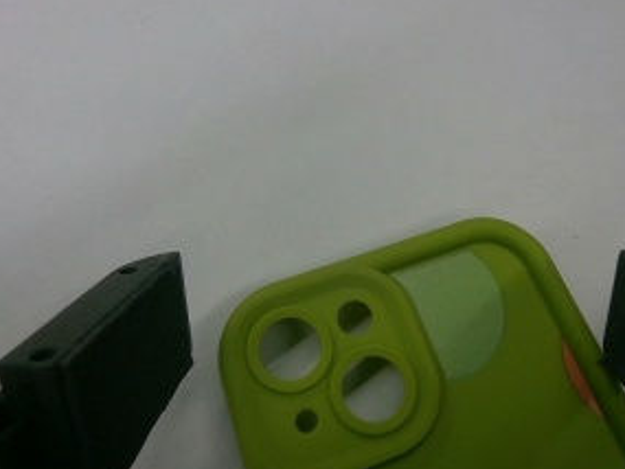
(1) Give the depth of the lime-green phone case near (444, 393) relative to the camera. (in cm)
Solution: Approximately 9.2 cm.
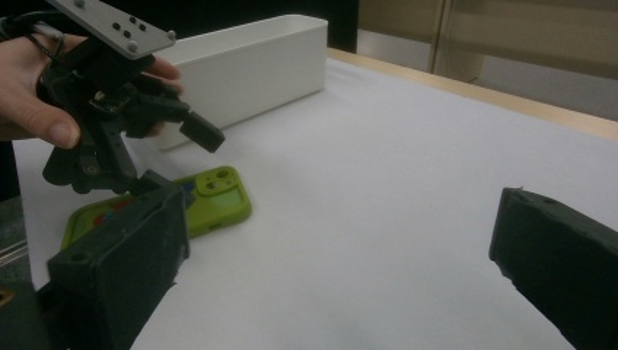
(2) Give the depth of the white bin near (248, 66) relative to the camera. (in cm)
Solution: Approximately 38.1 cm.
